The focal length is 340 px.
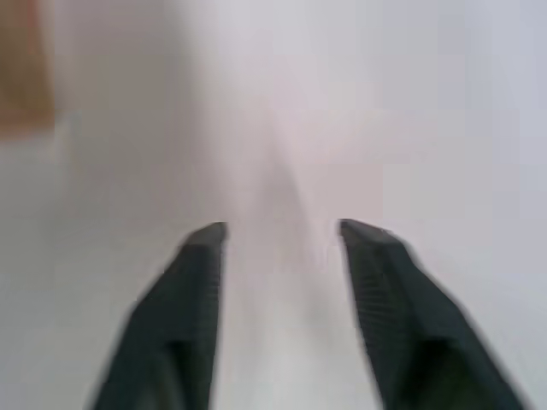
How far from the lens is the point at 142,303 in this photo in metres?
0.065

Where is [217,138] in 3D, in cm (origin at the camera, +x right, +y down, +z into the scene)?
(-2.2, -2.9, 14.9)

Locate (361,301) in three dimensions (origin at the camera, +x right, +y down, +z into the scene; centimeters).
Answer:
(2.3, 2.4, 8.1)

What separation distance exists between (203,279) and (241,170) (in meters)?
0.081

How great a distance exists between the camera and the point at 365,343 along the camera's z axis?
79mm

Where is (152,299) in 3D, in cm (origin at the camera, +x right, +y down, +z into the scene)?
(-2.2, 1.9, 6.6)

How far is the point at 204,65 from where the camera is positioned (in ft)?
0.522

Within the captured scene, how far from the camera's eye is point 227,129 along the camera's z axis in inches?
5.93

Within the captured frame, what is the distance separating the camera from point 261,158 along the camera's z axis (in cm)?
14.7

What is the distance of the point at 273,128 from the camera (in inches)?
6.02

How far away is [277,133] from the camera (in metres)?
0.152

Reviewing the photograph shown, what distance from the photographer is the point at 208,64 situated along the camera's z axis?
0.523 ft

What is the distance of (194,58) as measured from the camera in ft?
0.524
